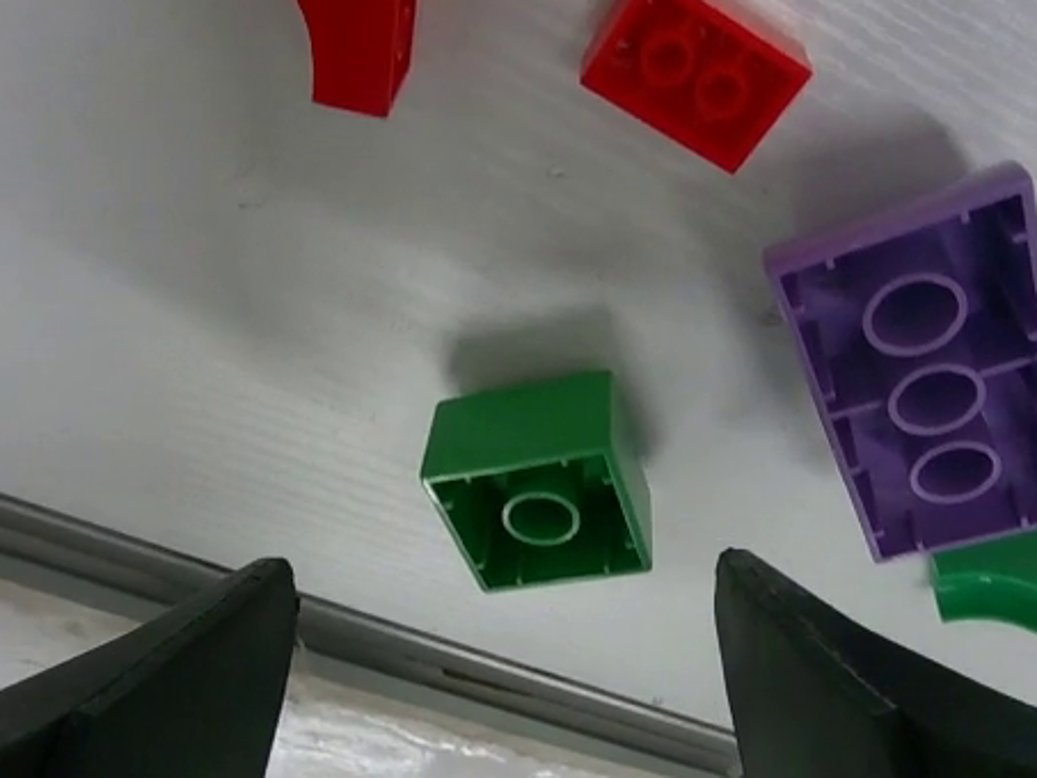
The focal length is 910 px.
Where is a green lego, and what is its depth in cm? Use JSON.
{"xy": [534, 477], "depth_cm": 15.0}
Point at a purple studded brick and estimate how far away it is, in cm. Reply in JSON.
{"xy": [914, 305], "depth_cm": 12.2}
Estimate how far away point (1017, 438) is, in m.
0.13
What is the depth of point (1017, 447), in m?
0.14
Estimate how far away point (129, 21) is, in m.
0.12
